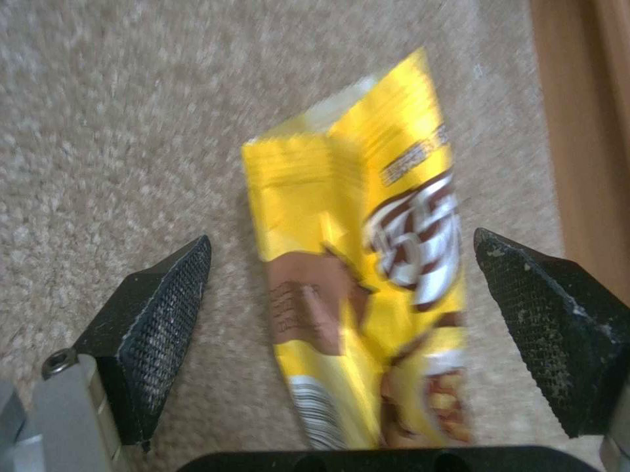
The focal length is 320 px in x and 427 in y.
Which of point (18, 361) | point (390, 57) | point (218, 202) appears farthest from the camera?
point (390, 57)

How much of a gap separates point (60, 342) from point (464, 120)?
0.789ft

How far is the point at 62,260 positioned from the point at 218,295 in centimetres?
5.0

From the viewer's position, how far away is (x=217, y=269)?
0.408 feet

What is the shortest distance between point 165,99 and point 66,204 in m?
0.04

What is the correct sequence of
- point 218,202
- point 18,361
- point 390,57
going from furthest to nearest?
point 390,57, point 218,202, point 18,361

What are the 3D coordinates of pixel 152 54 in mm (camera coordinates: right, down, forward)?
(-62, -52, 122)

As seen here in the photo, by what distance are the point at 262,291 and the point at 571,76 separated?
34.7 cm

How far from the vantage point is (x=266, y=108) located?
0.472ft

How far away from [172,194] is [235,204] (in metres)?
0.02

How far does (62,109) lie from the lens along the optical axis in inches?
4.15

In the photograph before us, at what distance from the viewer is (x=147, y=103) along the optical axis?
0.12m

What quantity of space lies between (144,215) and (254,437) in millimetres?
75

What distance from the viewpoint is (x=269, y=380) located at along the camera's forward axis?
0.13 m

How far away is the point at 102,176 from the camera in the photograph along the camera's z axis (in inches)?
4.28

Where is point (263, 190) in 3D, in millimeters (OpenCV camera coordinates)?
(-19, -12, 118)

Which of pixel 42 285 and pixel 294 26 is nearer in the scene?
pixel 42 285

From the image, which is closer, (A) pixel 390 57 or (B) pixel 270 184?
(B) pixel 270 184

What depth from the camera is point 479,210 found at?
0.22m

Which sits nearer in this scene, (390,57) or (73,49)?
(73,49)

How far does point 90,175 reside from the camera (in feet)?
0.35

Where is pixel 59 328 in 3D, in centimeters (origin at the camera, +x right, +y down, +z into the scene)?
(-7.9, 2.2, 9.7)

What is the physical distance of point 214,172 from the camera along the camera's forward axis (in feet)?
0.42
